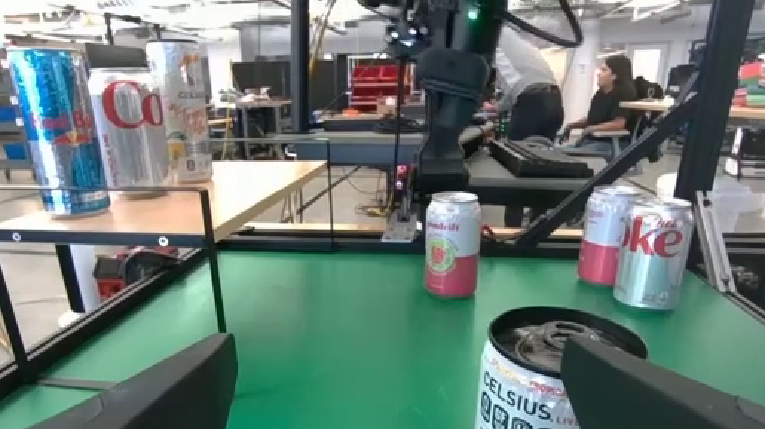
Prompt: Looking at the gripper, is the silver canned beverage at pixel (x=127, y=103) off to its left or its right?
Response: left

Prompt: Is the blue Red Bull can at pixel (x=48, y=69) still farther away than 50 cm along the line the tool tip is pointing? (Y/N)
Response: N

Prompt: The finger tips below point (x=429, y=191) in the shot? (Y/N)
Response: Y

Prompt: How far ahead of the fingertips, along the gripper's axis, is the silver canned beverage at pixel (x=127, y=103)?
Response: about 373 mm

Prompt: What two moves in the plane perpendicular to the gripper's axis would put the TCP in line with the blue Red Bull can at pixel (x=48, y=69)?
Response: 246 mm left and 76 mm up

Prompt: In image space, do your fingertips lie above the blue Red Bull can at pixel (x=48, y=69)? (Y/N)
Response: N

